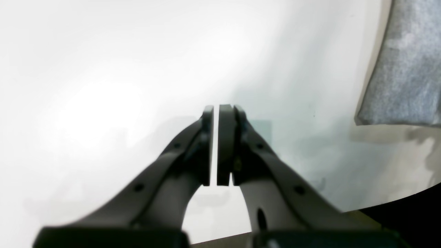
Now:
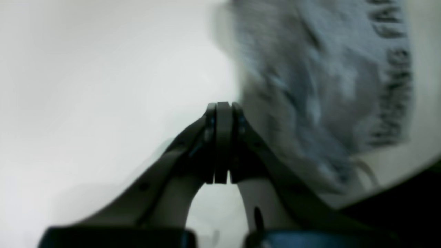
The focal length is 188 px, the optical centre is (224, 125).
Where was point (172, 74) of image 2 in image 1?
[269, 31]
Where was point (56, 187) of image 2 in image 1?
[141, 127]
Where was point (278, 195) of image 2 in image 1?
on the gripper
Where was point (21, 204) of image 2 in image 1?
[109, 136]
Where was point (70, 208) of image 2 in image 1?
[150, 149]
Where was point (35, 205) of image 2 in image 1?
[121, 140]
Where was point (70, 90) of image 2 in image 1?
[165, 30]
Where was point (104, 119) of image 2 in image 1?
[193, 68]
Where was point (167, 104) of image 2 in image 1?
[256, 64]
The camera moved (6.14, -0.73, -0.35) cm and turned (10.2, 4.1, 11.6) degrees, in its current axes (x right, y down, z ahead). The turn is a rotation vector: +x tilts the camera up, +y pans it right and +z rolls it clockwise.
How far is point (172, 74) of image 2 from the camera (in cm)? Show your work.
Same point in image 1: (269, 31)
Lens distortion: small
With the camera's turn undone = (269, 31) rotated by (-10.2, -4.1, -11.6) degrees = (237, 65)
Shift in x = 237 - 172 = 65 px
Pixels from centre = 237 - 224 = 13 px
Depth = (focal length · move right - pixels from centre · move ahead) / shift = (188 · 6.14 - 13 · (-0.35)) / 65 = (1154.32 - (-4.55)) / 65 = 1158.87 / 65 = 17.8 cm
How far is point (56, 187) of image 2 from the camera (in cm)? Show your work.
Same point in image 1: (141, 127)
Lens distortion: small
With the camera's turn undone = (141, 127) rotated by (-10.2, -4.1, -11.6) degrees = (128, 181)
Shift in x = 128 - 56 = 72 px
Pixels from centre = 128 - 224 = -96 px
Depth = (focal length · move right - pixels from centre · move ahead) / shift = (188 · 6.14 - (-96) · (-0.35)) / 72 = (1154.32 - 33.6) / 72 = 1120.72 / 72 = 15.6 cm
